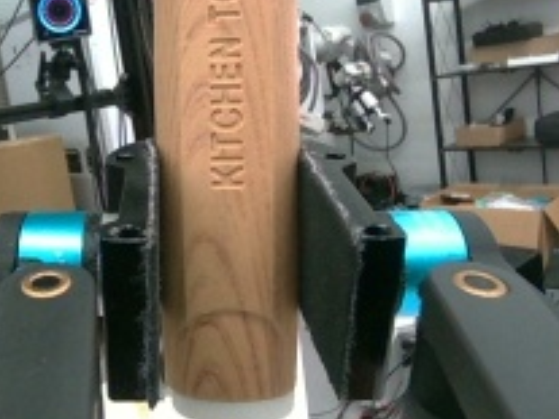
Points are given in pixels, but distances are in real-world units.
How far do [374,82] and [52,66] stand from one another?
2.112 metres

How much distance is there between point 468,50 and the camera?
2.974m

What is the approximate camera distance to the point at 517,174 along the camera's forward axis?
292.2 cm

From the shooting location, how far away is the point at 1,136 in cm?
213.3

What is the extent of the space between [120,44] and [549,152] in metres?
2.119

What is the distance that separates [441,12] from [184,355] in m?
3.198

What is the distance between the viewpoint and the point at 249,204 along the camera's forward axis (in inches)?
3.59

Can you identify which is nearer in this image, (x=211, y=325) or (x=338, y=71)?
(x=211, y=325)

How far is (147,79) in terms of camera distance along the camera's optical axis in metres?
1.359

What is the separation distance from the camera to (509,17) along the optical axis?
2.856 meters

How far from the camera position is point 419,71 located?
3.135 meters

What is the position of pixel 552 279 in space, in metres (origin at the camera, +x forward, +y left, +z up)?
(1.656, -0.672, -0.173)

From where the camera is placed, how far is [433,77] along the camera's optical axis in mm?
3049

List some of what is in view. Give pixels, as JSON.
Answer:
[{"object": "handle", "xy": [228, 131]}]

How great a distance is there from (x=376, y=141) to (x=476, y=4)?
842 millimetres

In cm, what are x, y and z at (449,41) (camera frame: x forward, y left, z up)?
(303.1, -81.1, 82.5)
